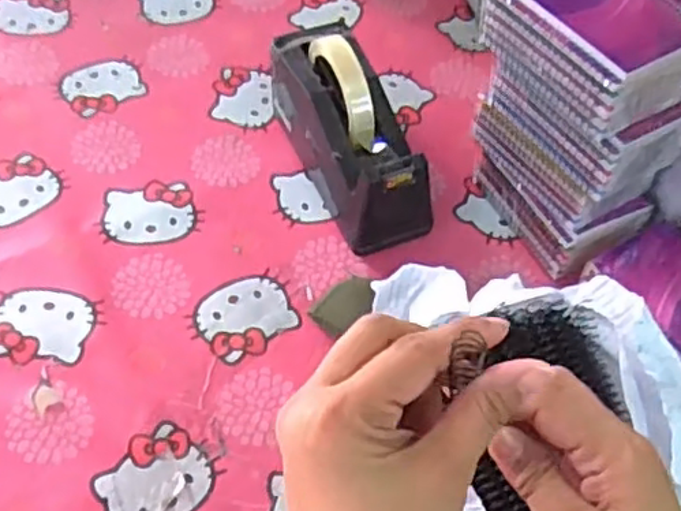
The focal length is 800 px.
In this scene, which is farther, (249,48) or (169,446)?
(249,48)

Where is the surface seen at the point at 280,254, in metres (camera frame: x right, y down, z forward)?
(-0.052, 0.000, 0.703)

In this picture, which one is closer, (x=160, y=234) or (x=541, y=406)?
(x=541, y=406)

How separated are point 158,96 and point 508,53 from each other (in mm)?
382

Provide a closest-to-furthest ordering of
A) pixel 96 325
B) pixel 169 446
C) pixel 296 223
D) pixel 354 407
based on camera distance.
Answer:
pixel 354 407 < pixel 169 446 < pixel 96 325 < pixel 296 223

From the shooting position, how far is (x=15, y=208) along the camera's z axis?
2.376 ft

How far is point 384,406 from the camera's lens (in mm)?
278

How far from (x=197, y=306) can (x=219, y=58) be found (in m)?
0.310

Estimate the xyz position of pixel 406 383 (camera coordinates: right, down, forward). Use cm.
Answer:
(2.4, 4.6, 28.3)

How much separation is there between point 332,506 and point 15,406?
41.9cm

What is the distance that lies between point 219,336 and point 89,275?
0.421 feet

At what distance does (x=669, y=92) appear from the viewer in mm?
560

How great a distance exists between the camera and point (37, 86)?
0.823 m

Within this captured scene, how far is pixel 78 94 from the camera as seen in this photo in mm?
812

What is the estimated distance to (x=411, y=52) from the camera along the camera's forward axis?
34.29 inches

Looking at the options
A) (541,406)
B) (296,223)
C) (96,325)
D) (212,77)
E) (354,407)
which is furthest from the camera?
(212,77)

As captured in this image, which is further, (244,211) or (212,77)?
(212,77)

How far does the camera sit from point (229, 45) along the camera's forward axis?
0.864 m

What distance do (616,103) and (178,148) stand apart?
42.1cm

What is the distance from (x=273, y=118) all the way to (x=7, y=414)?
1.211 ft

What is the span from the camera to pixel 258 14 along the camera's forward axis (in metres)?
0.891

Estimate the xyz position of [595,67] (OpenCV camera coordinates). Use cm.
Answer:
(16.9, -12.4, 52.6)

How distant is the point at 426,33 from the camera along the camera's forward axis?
35.05 inches
